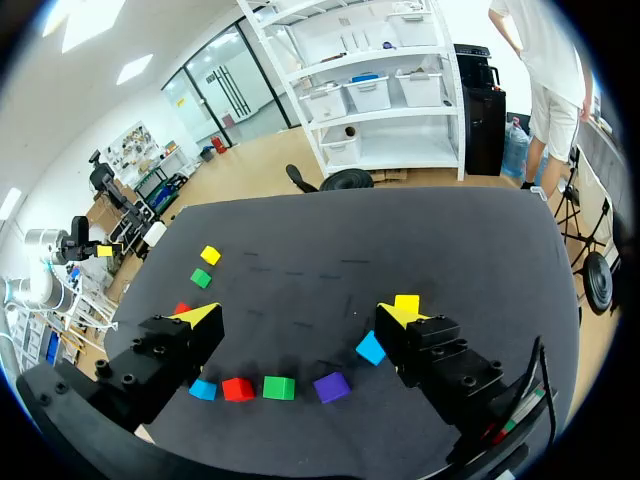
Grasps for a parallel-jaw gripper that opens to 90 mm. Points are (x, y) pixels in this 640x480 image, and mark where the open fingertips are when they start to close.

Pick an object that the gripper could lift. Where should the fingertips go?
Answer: [[282, 411], [291, 365]]

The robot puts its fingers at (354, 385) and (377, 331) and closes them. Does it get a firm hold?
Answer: No

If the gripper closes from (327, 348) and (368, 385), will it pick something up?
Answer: No

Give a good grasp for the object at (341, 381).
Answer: [[315, 396], [356, 377]]

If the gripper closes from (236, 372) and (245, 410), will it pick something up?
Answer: Yes

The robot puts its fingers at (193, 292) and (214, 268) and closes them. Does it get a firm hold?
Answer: Yes

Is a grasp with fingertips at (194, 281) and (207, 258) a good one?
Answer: No

